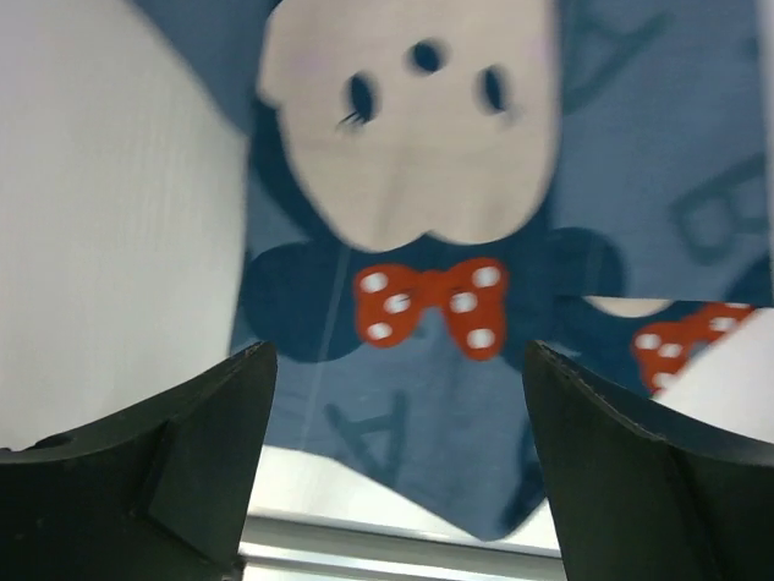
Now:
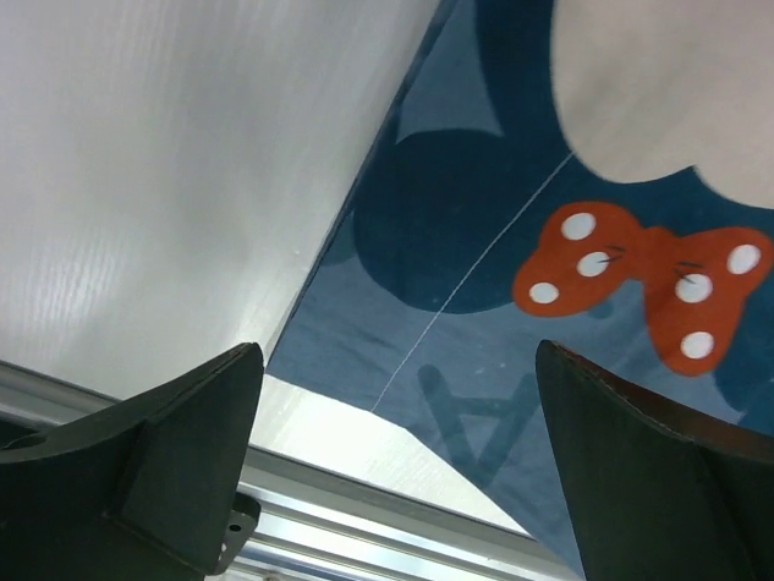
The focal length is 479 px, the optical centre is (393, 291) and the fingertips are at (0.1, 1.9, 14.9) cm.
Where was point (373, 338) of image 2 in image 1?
[284, 392]
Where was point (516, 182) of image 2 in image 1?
[328, 266]
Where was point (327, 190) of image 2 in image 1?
[222, 298]
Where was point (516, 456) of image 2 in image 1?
[407, 455]
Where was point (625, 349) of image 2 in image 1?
[447, 354]
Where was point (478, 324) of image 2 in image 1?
[350, 364]
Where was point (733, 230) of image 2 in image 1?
[474, 262]
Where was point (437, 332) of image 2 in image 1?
[326, 377]
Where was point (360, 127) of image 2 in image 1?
[229, 256]
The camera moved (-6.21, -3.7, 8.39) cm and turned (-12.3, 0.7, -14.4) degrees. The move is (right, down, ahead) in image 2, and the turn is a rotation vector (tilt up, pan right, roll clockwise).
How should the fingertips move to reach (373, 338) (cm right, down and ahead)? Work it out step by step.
Match in image 1: (284, 392)
Lens distortion: small
Without the rotation = (284, 392) rotated by (12.3, -0.7, 14.4) degrees = (271, 258)
Disparity in x = 271 - 373 = -102 px
Pixels from centre = 271 - 393 = -122 px
Depth = (focal length * move right - pixels from centre * move ahead) / disparity = (479 * (-6.21) - (-122) * 8.39) / (-102) = (-2974.59 - (-1023.58)) / (-102) = -1951.01 / (-102) = 19.1 cm
Right of the camera = (x - centre x) * depth / focal length = (373 - 393) * 19.1 / 479 = -0.8 cm
Down from the camera = (y - centre y) * depth / focal length = (338 - 291) * 19.1 / 479 = 1.9 cm
Offset = (right, down, depth) - fingertips = (-0.8, 1.9, 19.1) - (0.1, 1.9, 14.9) = (-0.9, 0.0, 4.2) cm
If I closed now, would that point be between the fingertips? no
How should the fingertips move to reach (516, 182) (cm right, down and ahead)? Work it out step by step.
Match in image 1: (328, 266)
Lens distortion: small
Without the rotation = (328, 266) rotated by (12.3, -0.7, 14.4) degrees = (341, 144)
Disparity in x = 341 - 516 = -175 px
Pixels from centre = 341 - 393 = -52 px
Depth = (focal length * move right - pixels from centre * move ahead) / disparity = (479 * (-6.21) - (-52) * 8.39) / (-175) = (-2974.59 - (-436.28)) / (-175) = -2538.31 / (-175) = 14.5 cm
Right of the camera = (x - centre x) * depth / focal length = (516 - 393) * 14.5 / 479 = 3.7 cm
Down from the camera = (y - centre y) * depth / focal length = (182 - 291) * 14.5 / 479 = -3.3 cm
Offset = (right, down, depth) - fingertips = (3.7, -3.3, 14.5) - (0.1, 1.9, 14.9) = (3.6, -5.2, -0.4) cm
If I closed now, would that point be between the fingertips? no
